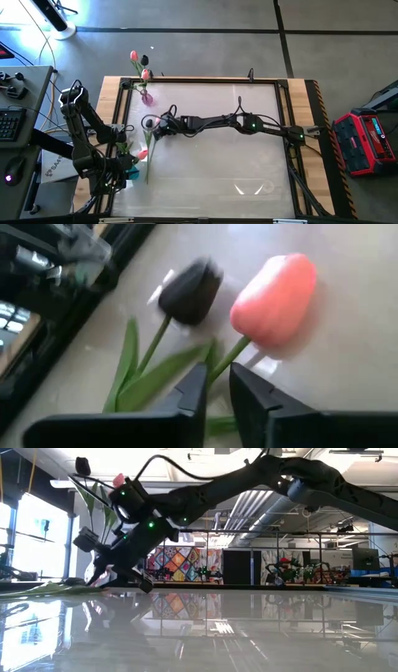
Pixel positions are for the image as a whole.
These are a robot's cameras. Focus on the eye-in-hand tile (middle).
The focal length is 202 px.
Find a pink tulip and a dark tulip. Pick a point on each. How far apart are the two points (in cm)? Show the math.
Pink tulip: pixel (273, 298), depth: about 9.6 cm
Dark tulip: pixel (189, 292), depth: about 11.7 cm
Difference across the image: about 4.2 cm
Depth difference = 11.7 - 9.6 = 2.1 cm
Distance = sqrt(difference across the image^2 + depth difference^2) = sqrt(4.2^2 + 2.1^2) = 4.7 cm
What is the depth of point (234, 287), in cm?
12.5
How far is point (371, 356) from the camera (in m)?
0.08
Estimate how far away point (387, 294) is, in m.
0.08
